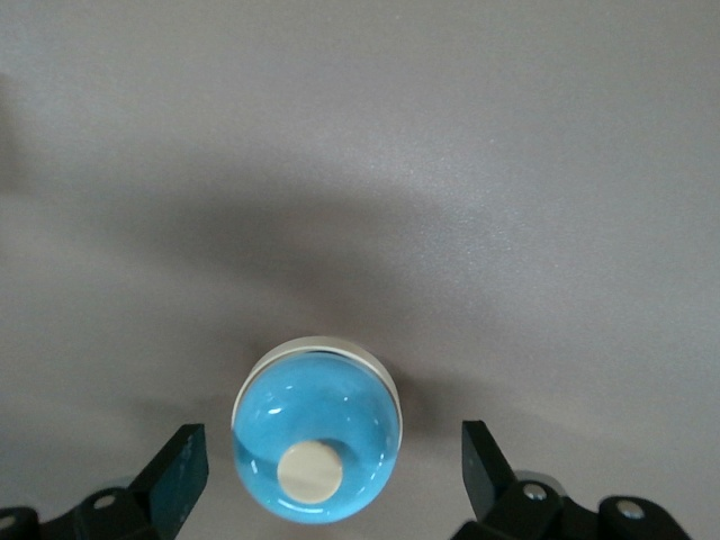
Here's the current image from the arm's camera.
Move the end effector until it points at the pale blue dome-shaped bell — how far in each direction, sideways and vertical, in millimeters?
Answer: Left by 4 millimeters, then up by 18 millimeters
